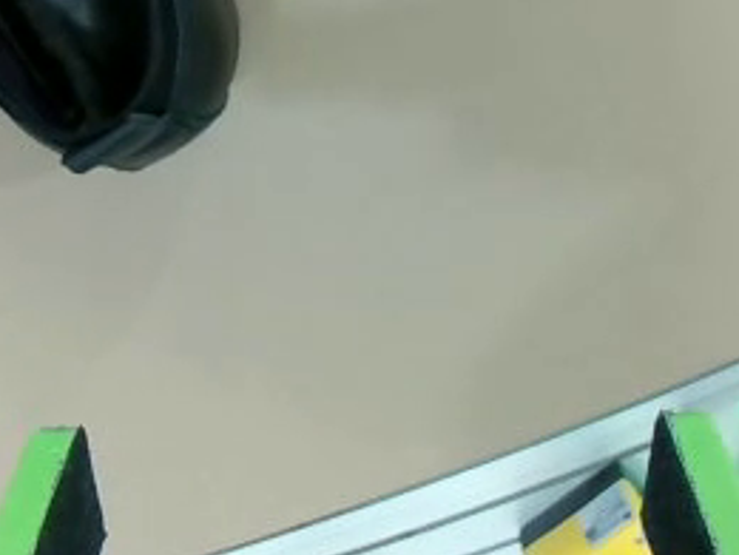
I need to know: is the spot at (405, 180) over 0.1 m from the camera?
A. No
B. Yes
B.
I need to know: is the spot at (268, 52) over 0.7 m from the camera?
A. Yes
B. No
B.
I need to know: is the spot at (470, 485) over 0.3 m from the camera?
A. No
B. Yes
B.
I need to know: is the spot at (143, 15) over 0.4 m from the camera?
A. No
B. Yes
A.
